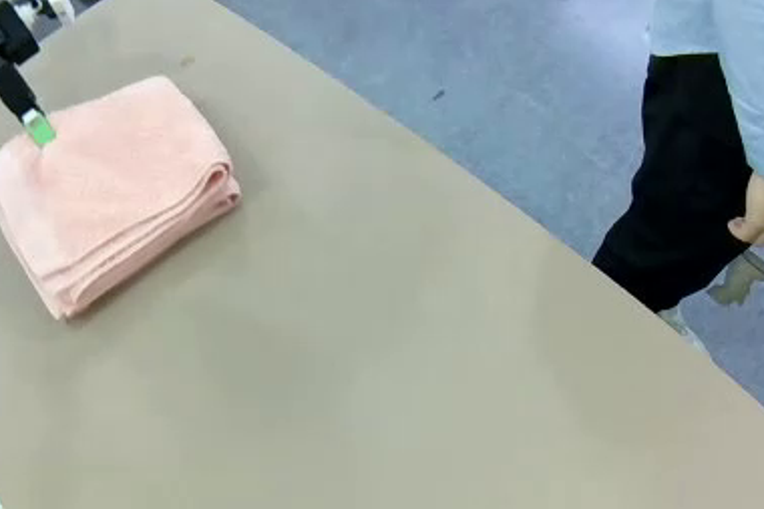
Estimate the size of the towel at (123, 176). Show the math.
Actual size ≈ 24.6 cm
Opposite edges: (13, 246), (207, 124)
Size in the image = √((207 - 13)² + (246 - 124)²) = 229 px
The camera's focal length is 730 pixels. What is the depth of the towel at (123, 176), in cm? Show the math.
Depth = focal length · actual size / size in the image = 730 · 24.6 / 229 = 78.4 cm
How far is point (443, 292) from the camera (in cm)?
69.8
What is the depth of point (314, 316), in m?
0.71
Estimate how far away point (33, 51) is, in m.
0.74
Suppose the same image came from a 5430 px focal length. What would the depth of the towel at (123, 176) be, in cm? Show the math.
Depth = focal length · actual size / size in the image = 5430 · 24.6 / 229 = 583.3 cm
